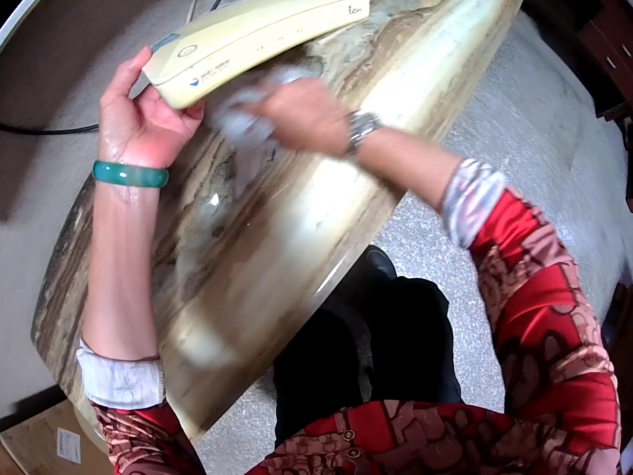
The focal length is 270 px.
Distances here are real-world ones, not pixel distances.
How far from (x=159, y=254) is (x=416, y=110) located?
38.2cm

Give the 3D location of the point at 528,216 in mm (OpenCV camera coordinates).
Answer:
(176, -17, 174)

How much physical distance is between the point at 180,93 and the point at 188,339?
280 millimetres

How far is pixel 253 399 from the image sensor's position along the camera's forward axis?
2.334 feet

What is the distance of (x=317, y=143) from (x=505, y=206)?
189mm

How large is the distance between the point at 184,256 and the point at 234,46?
0.250 metres

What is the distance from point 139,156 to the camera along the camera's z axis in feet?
0.510

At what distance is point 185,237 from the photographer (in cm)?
30.6

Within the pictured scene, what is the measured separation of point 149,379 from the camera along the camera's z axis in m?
0.176

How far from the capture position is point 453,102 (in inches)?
12.45

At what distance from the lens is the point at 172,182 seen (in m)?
0.307

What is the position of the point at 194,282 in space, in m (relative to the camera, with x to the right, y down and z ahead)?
(-0.149, 0.056, 0.306)

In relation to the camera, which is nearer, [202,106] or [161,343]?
[202,106]

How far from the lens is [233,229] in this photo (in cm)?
30.9

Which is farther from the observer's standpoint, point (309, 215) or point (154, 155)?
point (309, 215)

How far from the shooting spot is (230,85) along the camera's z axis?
276mm

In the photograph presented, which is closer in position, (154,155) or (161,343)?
(154,155)

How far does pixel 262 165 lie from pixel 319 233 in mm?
103

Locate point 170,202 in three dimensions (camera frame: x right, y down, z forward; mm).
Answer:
(-183, -44, 306)

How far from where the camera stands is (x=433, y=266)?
2.413 ft

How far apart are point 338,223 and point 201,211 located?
16.5 centimetres

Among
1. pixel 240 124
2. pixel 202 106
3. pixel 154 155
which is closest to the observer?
pixel 154 155

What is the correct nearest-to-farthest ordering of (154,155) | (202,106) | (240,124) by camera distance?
(154,155) → (202,106) → (240,124)
